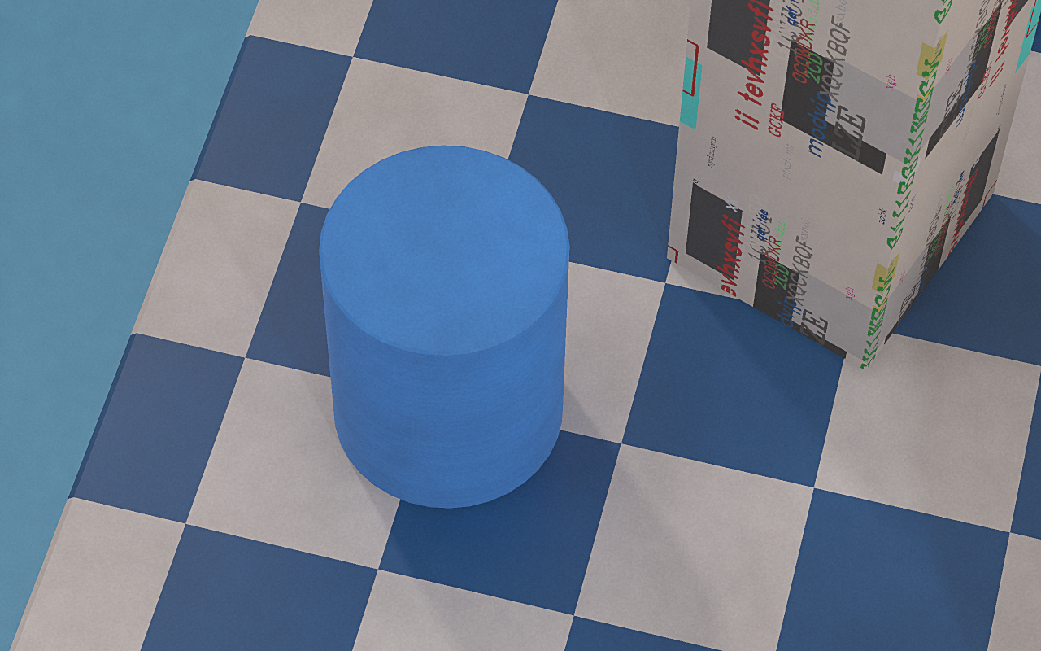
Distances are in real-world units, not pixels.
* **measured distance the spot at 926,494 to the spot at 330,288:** 6.9 inches
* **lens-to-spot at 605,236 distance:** 32.5 inches
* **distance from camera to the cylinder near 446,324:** 28.1 inches
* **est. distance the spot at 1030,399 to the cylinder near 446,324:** 7.0 inches
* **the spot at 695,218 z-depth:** 31.3 inches
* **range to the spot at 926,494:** 30.8 inches
